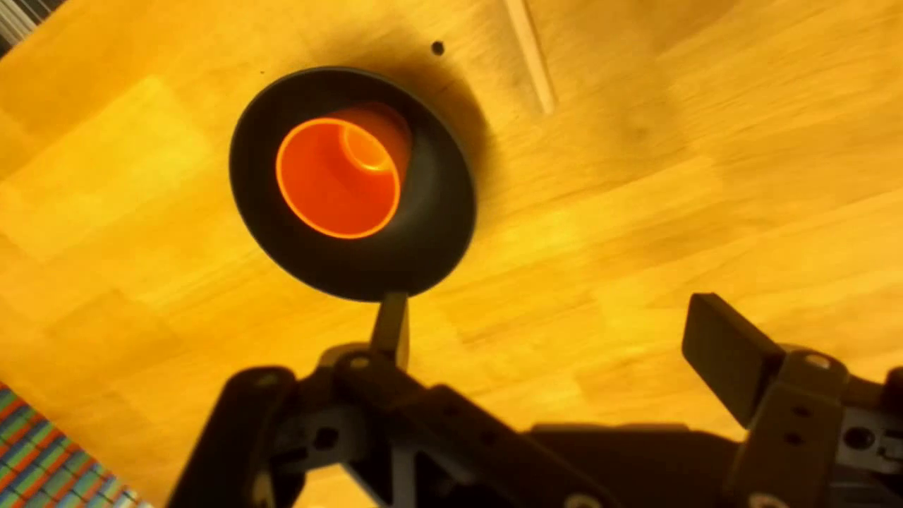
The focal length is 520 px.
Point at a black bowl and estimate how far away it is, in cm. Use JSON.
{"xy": [399, 259], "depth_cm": 41.6}
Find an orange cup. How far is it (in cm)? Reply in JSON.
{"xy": [343, 156], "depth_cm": 38.5}
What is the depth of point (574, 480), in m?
0.073
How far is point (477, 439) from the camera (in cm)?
8.4
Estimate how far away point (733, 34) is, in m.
0.316
